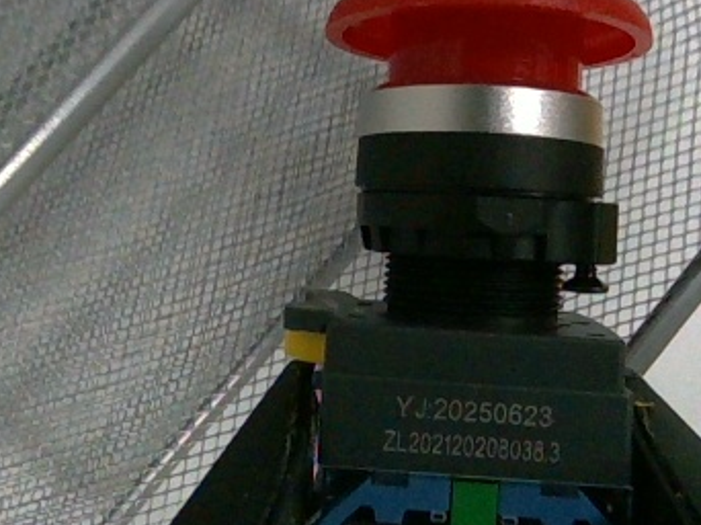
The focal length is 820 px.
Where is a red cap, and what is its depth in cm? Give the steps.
Position in the image: (464, 25)
Edge pixels: (329, 21), (650, 32)
Size in pixels = √((650 - 329)² + (32 - 21)²) = 321 px
Actual size ≈ 3.5 cm
Distance = focal length · actual size / size in pixels = 820 · 3.5 / 321 = 8.9 cm
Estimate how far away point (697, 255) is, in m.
0.158
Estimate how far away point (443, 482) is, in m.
0.082
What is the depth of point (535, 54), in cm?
8.5
